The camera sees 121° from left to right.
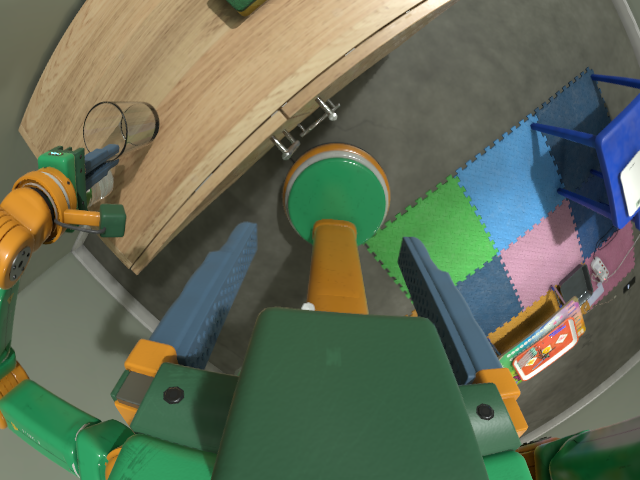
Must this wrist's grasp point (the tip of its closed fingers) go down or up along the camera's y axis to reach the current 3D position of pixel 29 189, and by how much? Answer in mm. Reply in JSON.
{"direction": "up", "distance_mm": 44}

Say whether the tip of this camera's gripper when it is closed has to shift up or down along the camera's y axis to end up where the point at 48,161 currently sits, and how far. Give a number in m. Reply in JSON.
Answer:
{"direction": "up", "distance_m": 0.075}

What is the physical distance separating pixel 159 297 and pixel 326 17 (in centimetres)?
162.9

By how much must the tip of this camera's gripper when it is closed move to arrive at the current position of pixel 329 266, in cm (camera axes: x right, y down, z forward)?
(2.0, 6.8, 62.2)

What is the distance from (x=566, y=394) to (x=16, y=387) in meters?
3.51

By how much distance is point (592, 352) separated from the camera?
1717 millimetres

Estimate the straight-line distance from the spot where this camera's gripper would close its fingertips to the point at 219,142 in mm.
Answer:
301

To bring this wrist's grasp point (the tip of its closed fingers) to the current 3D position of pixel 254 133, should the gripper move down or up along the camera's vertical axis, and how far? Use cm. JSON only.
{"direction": "up", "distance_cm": 14.7}

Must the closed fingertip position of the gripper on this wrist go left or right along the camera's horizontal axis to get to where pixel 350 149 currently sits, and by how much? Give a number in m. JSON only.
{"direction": "right", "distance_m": 0.106}

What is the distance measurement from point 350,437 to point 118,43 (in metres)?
0.54

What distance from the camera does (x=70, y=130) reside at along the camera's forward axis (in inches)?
14.84

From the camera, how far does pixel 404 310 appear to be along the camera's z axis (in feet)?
4.91

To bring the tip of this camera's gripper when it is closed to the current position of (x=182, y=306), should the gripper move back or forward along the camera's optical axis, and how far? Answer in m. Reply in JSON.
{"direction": "back", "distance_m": 0.076}

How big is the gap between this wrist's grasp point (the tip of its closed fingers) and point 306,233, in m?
0.94

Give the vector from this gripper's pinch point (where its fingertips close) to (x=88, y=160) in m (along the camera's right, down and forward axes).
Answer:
(-0.265, -0.091, 0.094)

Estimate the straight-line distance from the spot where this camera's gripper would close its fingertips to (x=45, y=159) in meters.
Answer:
0.28

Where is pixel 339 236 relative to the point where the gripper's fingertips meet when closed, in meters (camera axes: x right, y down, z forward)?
(0.057, -0.013, 0.799)

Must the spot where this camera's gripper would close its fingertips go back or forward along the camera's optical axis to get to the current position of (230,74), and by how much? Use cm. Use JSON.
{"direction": "forward", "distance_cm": 18.4}

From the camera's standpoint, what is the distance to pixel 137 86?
35.4 centimetres

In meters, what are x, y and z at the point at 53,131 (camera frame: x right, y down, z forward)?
(-0.487, -0.198, 0.375)
